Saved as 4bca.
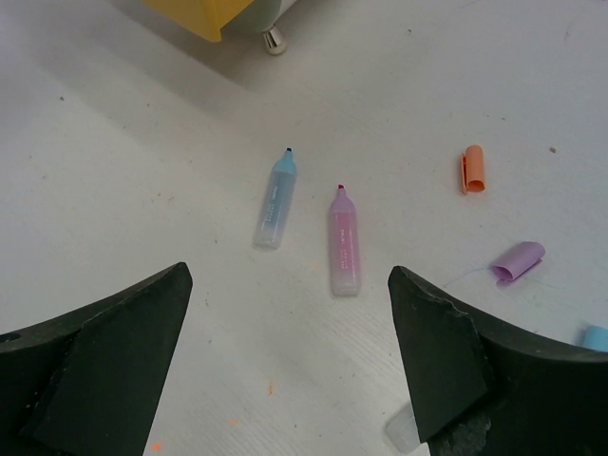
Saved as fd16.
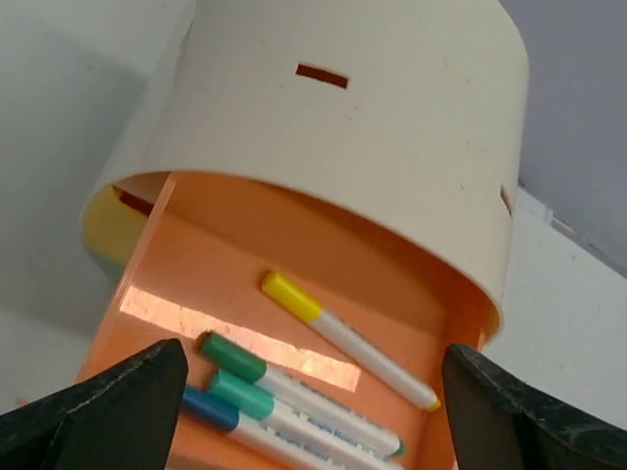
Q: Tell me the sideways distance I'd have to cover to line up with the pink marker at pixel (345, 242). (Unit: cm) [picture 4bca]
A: right 4.1 cm
